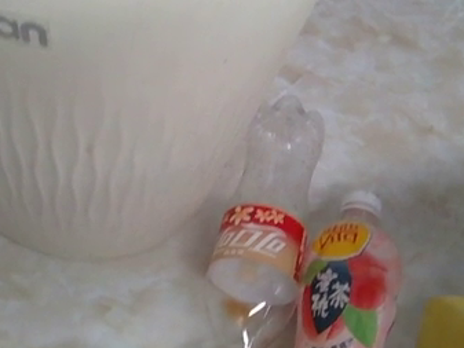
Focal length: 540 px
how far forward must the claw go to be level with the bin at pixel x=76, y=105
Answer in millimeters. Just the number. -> 151
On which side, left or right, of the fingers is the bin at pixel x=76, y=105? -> left
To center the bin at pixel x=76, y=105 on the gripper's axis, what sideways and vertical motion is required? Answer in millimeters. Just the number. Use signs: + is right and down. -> -41, 27
